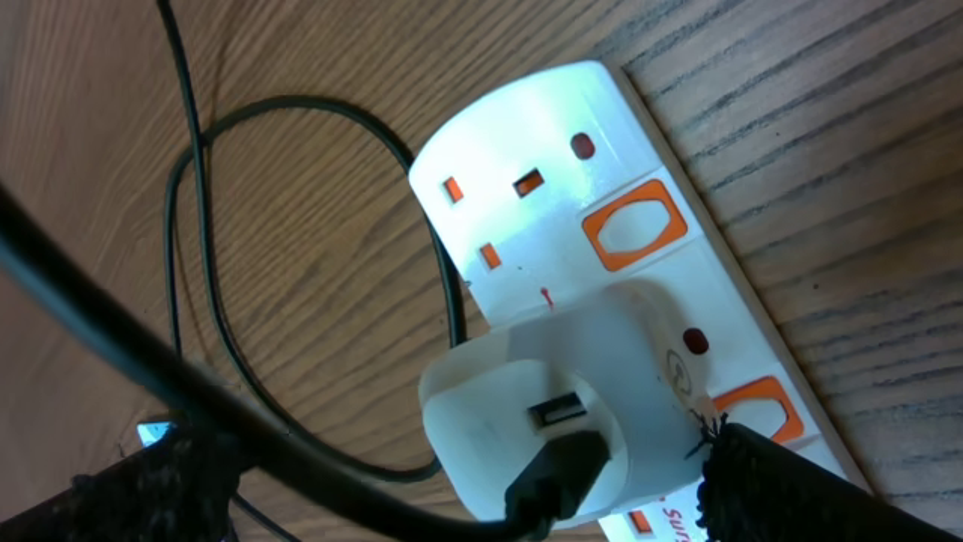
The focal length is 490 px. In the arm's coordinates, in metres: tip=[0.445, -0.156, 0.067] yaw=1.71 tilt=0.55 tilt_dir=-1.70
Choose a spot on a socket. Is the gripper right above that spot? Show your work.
Socket: at (543, 166)
Where the gripper would land: (513, 409)
Error right in the picture ≈ -0.009 m (measured parallel to the ground, though from here the point appears right of the landing spot)
Error up in the picture ≈ 0.051 m
Picture right, in the arm's axes = (cos(yaw), sin(yaw)) = (cos(1.71), sin(1.71)) = (-0.139, 0.990)
Picture up, in the arm's axes = (-sin(yaw), cos(yaw)) = (-0.990, -0.139)
Move = error right × picture right + error up × picture up = -0.009 × (-0.139, 0.990) + 0.051 × (-0.990, -0.139) = (-0.049, -0.016) m
Goal = tip + move = (0.445, -0.156) + (-0.049, -0.016) = (0.396, -0.172) m
Length of the move = √((-0.049)² + (-0.016)²) = 0.052 m
Lined up (within 0.02 m)? 0.052 ≥ 0.02, so no
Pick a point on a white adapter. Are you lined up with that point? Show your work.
White adapter: at (557, 375)
Where the gripper would land: (513, 409)
Error right in the picture ≈ 0.010 m
Error up in the picture ≈ 0.012 m
Picture right, in the arm's axes = (cos(yaw), sin(yaw)) = (cos(1.71), sin(1.71)) = (-0.139, 0.990)
Picture up, in the arm's axes = (-sin(yaw), cos(yaw)) = (-0.990, -0.139)
Move = error right × picture right + error up × picture up = 0.010 × (-0.139, 0.990) + 0.012 × (-0.990, -0.139) = (-0.013, 0.008) m
Goal = tip + move = (0.445, -0.156) + (-0.013, 0.008) = (0.432, -0.148) m
Length of the move = √((-0.013)² + 0.008²) = 0.015 m
Lined up (within 0.02 m)? 0.015 < 0.02, so yes
